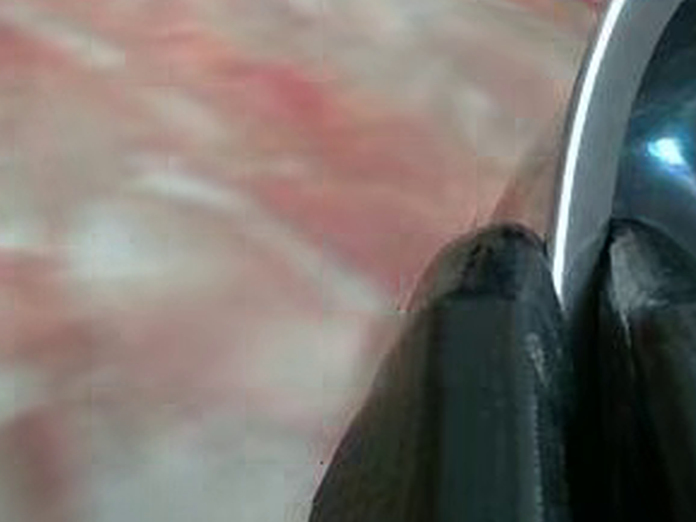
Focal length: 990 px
Please report the distance between the lens and the spot at (97, 193). Use centimeters. Roughly is fine. Tell me briefly.

The spot at (97, 193) sits about 23 centimetres away.

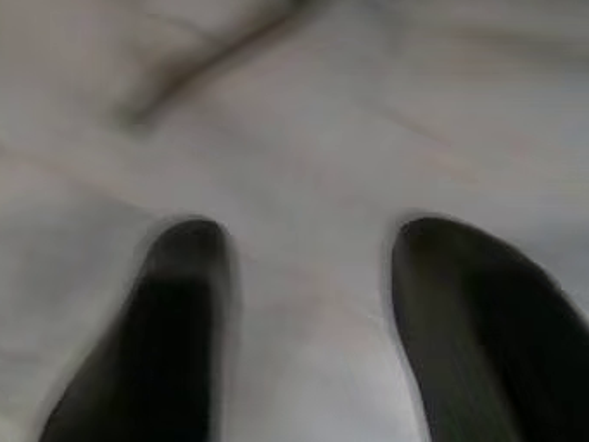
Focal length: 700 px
Please report the distance between the lens and the spot at (410, 106). Use centimeters. Roughly is fine. Tell me briefly.

The spot at (410, 106) sits about 80 centimetres away.

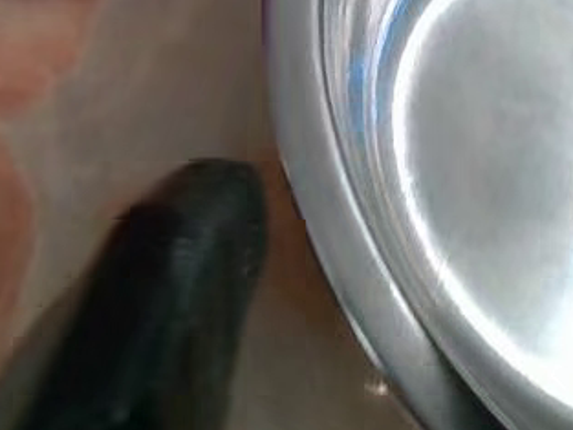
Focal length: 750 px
Please report the distance between the lens and the spot at (178, 96). Use centimeters. Roughly is fine. Tell me briefly.

The spot at (178, 96) sits about 15 centimetres away.

